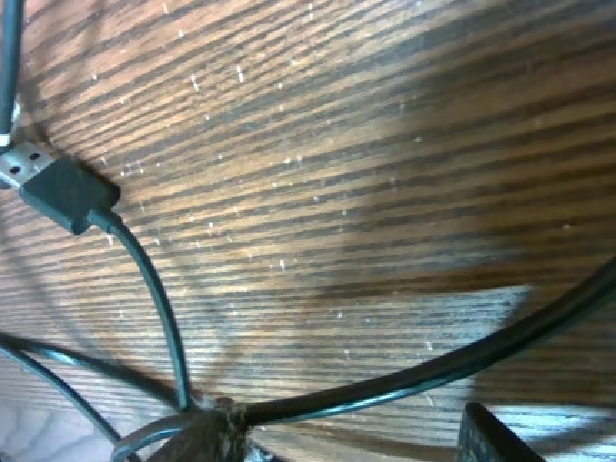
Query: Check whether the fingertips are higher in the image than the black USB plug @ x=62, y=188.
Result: No
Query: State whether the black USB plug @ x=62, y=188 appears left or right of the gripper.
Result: Left
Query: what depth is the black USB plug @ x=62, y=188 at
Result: Roughly 12.4 cm
